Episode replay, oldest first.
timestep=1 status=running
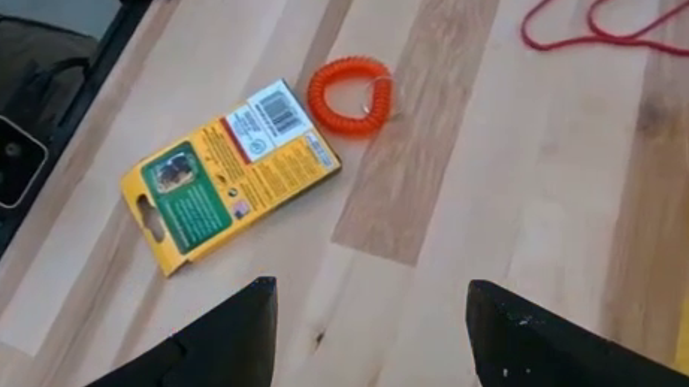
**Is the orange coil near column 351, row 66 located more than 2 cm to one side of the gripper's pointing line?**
yes

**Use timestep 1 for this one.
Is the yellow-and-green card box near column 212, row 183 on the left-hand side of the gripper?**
yes

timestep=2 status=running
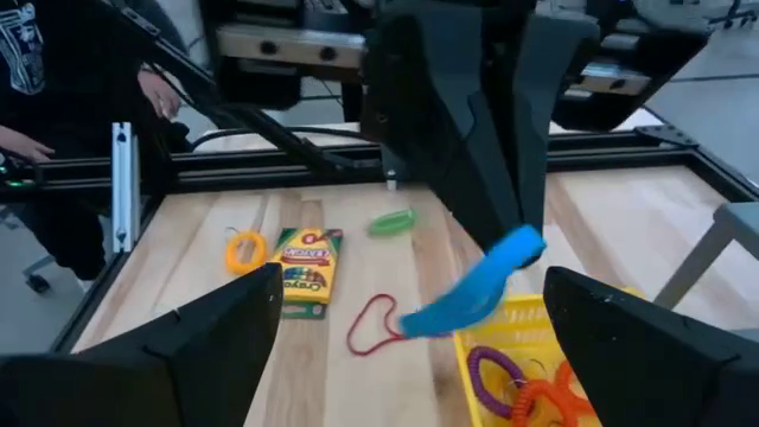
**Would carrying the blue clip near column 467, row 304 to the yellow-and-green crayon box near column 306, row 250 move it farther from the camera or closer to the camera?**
farther

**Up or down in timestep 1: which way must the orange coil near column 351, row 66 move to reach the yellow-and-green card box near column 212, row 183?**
down

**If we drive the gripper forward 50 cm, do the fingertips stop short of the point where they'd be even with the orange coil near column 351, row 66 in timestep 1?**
no

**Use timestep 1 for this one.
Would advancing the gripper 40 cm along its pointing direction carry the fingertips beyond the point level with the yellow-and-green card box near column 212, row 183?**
yes

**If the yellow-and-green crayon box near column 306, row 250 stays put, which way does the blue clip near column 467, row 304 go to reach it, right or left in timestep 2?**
left

